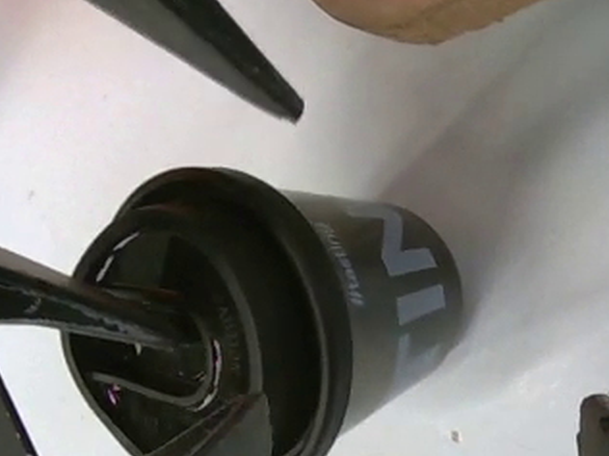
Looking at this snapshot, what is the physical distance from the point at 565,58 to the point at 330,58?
0.303 feet

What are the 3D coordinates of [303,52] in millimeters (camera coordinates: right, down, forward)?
(1, -66, 299)

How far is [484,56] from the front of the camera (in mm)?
250

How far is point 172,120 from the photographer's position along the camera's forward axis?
348mm

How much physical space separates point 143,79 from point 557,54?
195 mm

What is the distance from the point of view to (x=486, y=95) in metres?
0.250

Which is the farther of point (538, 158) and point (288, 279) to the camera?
point (538, 158)

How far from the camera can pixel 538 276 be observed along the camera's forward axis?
239 mm

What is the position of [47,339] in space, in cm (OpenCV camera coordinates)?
(-13.6, 6.1, 42.3)

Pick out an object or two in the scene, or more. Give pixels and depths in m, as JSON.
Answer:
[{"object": "cup", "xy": [353, 308], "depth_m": 0.182}]

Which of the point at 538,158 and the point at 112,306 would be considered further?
the point at 538,158

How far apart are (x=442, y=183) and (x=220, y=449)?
16.7cm

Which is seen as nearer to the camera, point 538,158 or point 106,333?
point 106,333

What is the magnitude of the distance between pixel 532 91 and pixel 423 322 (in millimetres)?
83

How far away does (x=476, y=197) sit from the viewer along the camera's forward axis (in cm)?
25.3

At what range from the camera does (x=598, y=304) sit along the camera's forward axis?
0.226 metres

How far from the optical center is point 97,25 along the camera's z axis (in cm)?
37.8

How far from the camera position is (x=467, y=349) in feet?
0.843
